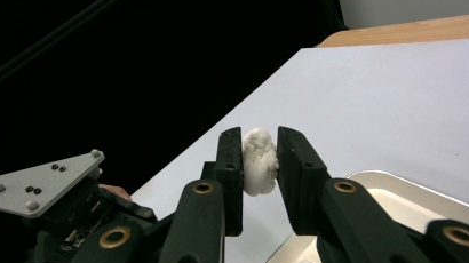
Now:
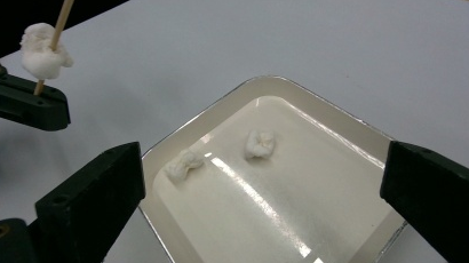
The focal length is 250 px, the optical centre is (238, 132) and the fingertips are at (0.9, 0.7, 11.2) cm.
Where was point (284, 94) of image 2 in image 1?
[385, 186]
